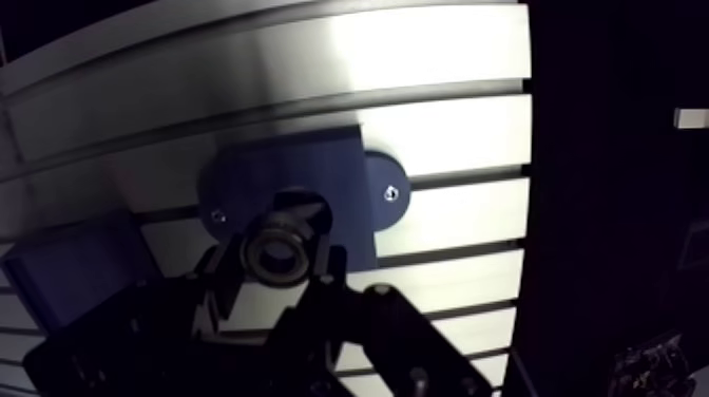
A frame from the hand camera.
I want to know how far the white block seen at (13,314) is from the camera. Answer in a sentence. The camera depth at the white block seen at (13,314) is 0.275 metres.
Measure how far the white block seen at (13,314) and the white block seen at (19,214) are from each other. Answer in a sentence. The straight-line distance between the white block seen at (13,314) and the white block seen at (19,214) is 0.127 metres.
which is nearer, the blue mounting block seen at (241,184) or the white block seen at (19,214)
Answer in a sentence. Of the blue mounting block seen at (241,184) and the white block seen at (19,214), the camera is closer to the blue mounting block.
